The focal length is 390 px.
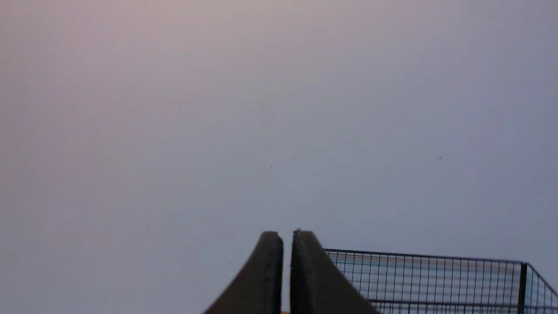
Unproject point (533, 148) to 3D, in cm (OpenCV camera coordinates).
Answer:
(38.6, -2.1, 60.5)

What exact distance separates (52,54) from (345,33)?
410mm

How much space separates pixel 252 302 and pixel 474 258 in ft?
2.077

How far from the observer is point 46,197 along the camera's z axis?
1.742 ft

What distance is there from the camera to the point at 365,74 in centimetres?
58.0

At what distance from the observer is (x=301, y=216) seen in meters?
0.577

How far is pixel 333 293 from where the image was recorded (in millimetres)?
81

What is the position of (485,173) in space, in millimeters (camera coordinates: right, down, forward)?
(314, 18, 607)

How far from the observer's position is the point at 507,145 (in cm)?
60.2

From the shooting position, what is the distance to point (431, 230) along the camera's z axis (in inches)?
23.92

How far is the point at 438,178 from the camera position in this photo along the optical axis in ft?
1.974

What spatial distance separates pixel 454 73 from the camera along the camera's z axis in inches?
23.06

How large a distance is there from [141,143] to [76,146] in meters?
0.086

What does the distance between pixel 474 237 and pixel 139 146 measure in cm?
52.0

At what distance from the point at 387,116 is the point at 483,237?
0.801ft

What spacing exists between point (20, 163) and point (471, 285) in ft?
2.231

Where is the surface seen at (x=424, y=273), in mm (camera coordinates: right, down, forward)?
(220, 171, 607)

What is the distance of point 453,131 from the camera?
0.597 meters
